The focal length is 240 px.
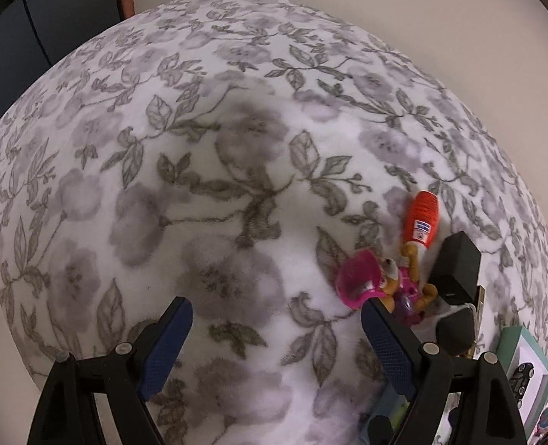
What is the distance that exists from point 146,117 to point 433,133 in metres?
0.321

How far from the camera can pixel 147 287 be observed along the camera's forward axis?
139mm

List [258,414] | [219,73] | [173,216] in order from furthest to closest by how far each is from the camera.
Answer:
[219,73], [173,216], [258,414]

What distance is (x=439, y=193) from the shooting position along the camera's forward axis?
7.79 inches

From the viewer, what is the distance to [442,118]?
0.251 meters

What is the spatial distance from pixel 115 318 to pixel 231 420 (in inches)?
4.18

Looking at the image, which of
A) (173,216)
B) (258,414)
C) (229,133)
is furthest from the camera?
(229,133)

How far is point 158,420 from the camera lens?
10.5 cm

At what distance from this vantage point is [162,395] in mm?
114

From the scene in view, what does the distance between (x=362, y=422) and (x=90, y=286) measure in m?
0.228

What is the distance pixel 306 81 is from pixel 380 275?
0.711 ft

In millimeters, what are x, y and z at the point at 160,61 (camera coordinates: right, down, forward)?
(-143, -207, 224)

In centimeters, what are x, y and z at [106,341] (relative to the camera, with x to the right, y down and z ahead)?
(-11.9, 8.2, 12.1)

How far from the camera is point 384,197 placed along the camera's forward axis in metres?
0.186

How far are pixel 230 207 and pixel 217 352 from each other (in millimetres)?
99

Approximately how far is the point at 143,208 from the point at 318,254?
13.3 cm

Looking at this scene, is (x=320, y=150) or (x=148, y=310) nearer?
(x=148, y=310)

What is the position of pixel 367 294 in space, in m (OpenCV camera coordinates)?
(0.054, 0.040, 0.124)

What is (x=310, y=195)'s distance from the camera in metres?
0.177

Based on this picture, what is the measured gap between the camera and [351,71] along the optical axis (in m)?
0.252

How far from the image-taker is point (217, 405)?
0.384 ft

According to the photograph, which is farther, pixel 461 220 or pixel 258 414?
pixel 461 220

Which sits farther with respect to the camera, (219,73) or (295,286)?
(219,73)
